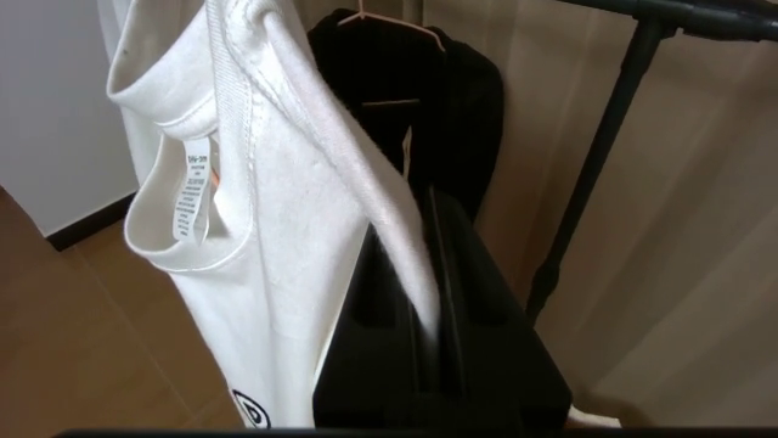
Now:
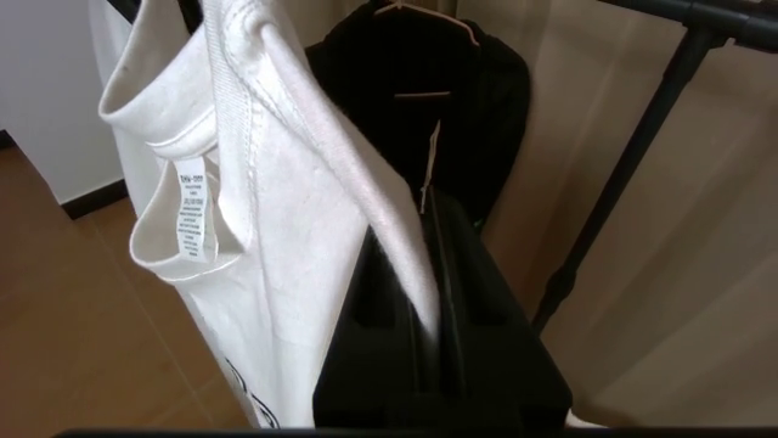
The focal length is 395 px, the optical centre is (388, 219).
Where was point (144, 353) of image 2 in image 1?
[139, 382]
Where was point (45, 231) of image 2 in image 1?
[32, 266]
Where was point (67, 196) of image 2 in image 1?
[52, 228]
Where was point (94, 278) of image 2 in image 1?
[84, 309]
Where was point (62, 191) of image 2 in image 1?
[46, 224]
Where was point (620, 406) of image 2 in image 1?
[619, 398]
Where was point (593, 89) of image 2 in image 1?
[564, 86]
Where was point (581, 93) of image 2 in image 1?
[553, 90]
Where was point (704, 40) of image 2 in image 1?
[655, 31]
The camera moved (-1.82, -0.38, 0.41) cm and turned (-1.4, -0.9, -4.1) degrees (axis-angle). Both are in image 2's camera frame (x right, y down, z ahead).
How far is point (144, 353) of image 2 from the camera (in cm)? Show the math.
Same point in image 1: (139, 382)
Lens distortion: small
With the camera's turn undone = (139, 382) rotated by (1.4, 0.9, 4.1) degrees = (139, 352)
Parallax in x = 139 - 144 = -5 px, too small to triangulate
Depth by eye ≈ 132.3 cm
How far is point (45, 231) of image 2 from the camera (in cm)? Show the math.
Same point in image 1: (32, 266)
Lens distortion: too large to triangulate
Depth by eye ≈ 167.5 cm
